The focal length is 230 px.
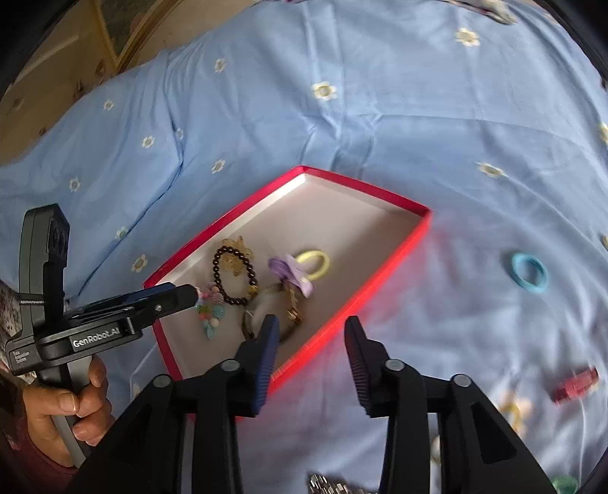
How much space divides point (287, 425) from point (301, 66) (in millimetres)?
556

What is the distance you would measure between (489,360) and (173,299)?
24.0 cm

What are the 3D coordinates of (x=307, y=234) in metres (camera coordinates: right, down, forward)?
(-0.001, -0.031, 0.270)

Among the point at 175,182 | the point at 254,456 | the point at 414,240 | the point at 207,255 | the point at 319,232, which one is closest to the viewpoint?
the point at 254,456

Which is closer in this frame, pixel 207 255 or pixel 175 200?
pixel 207 255

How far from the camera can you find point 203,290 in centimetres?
25.0

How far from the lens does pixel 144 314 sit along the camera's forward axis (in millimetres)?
122

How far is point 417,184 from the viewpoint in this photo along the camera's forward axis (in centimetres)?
25.8

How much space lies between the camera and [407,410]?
54 mm

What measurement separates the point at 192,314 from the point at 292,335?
0.401ft

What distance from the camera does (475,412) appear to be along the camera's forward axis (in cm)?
5.0

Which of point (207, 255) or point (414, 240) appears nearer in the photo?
point (414, 240)

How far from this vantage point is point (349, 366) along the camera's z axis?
15.9 cm

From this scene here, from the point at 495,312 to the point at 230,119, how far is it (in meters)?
0.65

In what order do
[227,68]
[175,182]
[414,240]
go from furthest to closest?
[175,182] → [227,68] → [414,240]

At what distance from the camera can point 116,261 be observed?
448 mm

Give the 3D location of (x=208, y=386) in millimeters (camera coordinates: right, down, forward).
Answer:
(-34, 42, 65)

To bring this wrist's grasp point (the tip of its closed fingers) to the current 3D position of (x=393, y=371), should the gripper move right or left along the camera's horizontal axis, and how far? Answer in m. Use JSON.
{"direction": "right", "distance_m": 0.029}

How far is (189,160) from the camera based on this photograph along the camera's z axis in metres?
0.64

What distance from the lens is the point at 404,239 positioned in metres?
0.22

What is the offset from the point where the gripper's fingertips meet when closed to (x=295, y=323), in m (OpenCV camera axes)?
(-0.013, 0.015, 0.060)

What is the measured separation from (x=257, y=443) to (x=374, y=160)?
14.65 inches

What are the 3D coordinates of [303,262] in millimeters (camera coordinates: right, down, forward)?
(-5, 2, 242)

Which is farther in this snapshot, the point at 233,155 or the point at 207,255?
the point at 233,155

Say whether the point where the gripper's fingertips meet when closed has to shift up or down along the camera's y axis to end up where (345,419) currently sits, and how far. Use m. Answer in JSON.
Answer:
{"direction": "down", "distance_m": 0.071}

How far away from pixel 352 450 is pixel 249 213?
300 mm

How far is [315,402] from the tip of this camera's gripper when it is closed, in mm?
68
